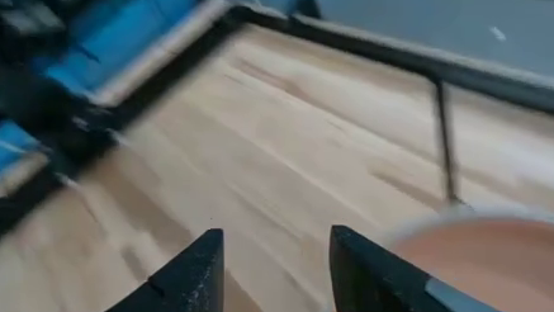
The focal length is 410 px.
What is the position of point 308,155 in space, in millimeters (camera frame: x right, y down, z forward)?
(36, 0, 491)

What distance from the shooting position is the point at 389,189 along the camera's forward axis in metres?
0.42

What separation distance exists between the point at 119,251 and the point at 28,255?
0.18 m

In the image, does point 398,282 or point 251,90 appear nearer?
point 398,282

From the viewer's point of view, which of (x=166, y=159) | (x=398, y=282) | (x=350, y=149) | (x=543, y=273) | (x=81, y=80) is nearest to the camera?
(x=398, y=282)

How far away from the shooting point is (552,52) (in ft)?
5.12

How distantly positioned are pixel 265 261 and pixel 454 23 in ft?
5.83

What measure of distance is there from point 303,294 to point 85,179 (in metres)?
0.43

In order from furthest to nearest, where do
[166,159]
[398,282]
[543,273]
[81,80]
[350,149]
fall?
[81,80], [166,159], [350,149], [543,273], [398,282]

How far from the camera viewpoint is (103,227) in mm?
541

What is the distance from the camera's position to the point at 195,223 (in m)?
0.48

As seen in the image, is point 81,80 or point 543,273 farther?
point 81,80

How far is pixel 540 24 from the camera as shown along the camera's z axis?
1668mm

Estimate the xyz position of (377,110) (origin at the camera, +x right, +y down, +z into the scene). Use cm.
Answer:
(11.6, -5.2, 49.7)

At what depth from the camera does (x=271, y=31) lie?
27.77 inches

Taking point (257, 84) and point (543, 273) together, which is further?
point (257, 84)

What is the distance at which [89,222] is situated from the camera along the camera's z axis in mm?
559

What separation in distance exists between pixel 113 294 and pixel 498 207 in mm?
410

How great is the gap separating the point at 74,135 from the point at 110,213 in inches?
6.44

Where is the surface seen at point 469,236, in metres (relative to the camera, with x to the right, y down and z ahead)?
(0.123, 0.052, 0.272)

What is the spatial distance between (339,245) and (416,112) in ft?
1.34

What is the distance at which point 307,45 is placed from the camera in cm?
63.7

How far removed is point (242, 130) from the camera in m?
0.57
